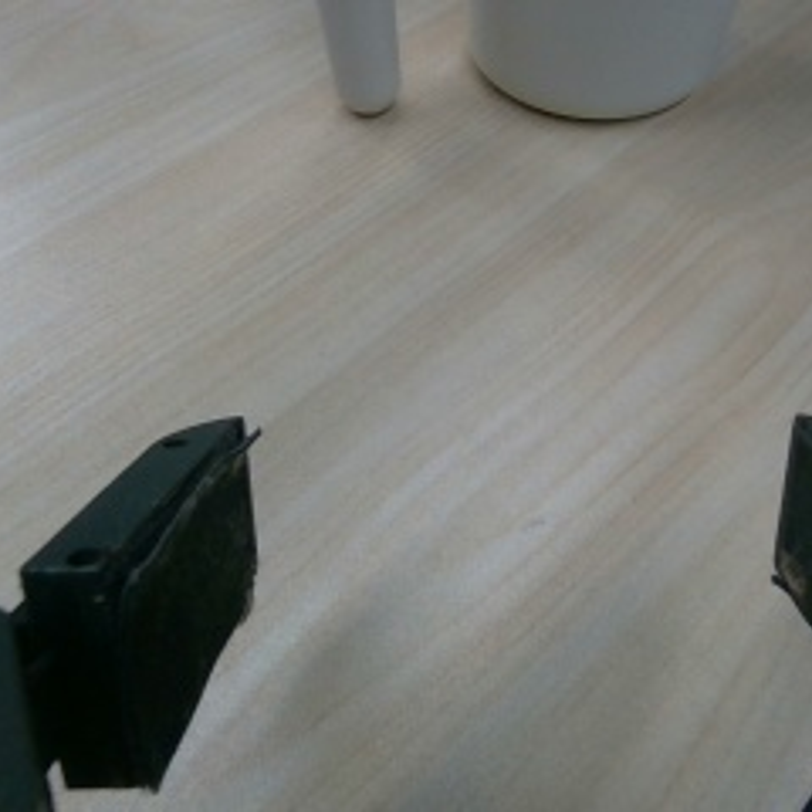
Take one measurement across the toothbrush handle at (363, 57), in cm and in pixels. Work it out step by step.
Real size ≈ 1.6 cm
Endpoints: (329, 57), (397, 57)
Size in pixels = 397 - 329 = 68 px
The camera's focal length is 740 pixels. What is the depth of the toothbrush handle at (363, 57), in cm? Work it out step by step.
Depth = focal length · real size / size in pixels = 740 · 1.6 / 68 = 17.4 cm
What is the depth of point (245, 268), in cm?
16.8
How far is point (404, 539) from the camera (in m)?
0.132
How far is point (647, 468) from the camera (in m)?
0.139
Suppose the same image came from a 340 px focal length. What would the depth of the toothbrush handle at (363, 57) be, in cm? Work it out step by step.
Depth = focal length · real size / size in pixels = 340 · 1.6 / 68 = 8.0 cm
